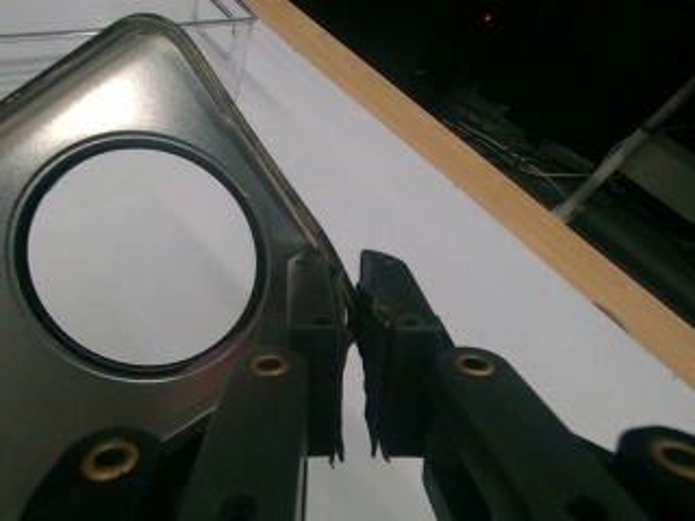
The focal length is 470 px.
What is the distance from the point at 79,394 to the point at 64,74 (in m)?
0.09

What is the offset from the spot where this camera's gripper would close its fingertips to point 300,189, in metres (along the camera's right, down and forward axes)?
(-0.031, -0.057, 0.210)

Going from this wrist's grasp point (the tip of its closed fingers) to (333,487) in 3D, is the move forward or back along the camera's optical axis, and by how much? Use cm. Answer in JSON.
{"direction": "forward", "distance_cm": 9.5}

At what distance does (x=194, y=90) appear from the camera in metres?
0.12

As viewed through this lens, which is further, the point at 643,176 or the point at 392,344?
the point at 643,176

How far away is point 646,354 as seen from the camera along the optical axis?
33.9 cm

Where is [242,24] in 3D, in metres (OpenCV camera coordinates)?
(-0.071, -0.157, 0.307)

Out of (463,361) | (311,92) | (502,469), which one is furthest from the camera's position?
(311,92)

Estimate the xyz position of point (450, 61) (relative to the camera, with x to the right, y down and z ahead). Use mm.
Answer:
(307, -602, 1459)

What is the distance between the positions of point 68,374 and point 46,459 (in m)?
0.02

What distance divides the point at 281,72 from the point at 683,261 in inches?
71.73

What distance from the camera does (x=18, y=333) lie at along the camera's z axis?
11.5 cm

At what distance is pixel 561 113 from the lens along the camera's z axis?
6.192ft

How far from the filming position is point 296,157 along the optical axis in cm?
34.3

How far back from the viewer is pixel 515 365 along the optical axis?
291 millimetres

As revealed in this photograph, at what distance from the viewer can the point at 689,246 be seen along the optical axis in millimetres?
1816

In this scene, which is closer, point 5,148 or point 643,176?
point 5,148

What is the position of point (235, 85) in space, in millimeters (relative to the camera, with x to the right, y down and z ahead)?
(-83, -129, 341)

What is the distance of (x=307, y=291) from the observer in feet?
0.30

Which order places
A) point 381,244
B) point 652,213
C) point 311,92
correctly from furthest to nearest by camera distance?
point 652,213
point 311,92
point 381,244

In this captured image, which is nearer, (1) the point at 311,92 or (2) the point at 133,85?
(2) the point at 133,85

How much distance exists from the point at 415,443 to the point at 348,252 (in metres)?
0.22

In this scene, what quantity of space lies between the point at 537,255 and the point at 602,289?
0.06 metres

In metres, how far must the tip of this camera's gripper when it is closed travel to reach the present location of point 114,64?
0.09

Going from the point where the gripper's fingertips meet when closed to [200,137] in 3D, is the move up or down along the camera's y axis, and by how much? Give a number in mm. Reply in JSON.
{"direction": "up", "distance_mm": 41}

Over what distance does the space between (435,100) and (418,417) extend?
1599 mm

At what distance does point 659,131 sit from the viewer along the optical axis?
141.9cm
